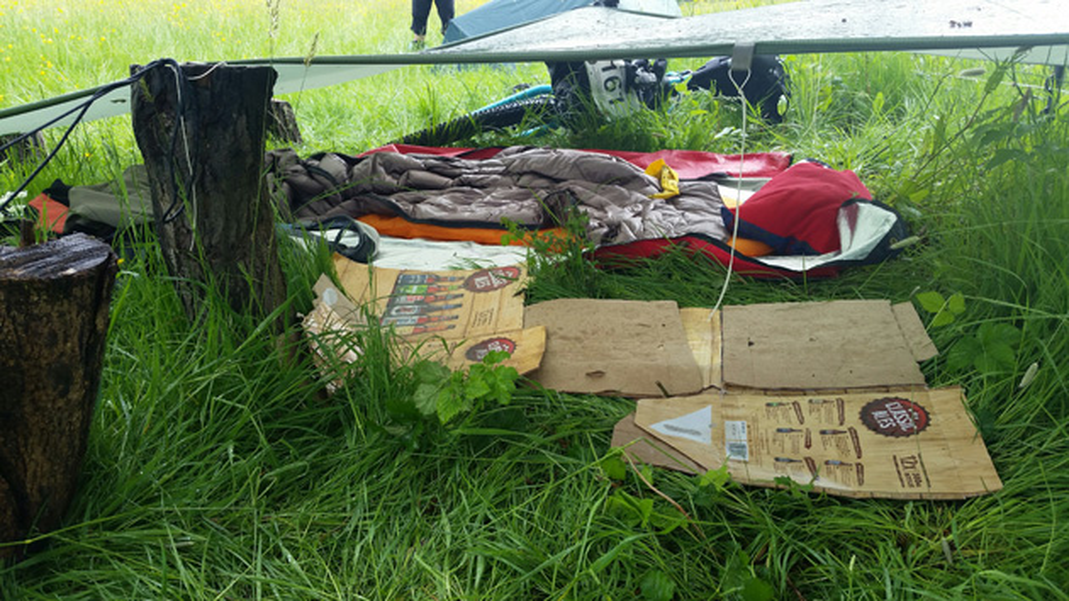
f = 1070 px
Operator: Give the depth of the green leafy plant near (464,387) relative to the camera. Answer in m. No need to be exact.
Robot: About 1.5 m
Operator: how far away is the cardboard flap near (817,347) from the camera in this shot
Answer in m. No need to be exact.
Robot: About 1.7 m
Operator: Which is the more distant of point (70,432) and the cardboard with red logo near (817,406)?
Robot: The cardboard with red logo near (817,406)
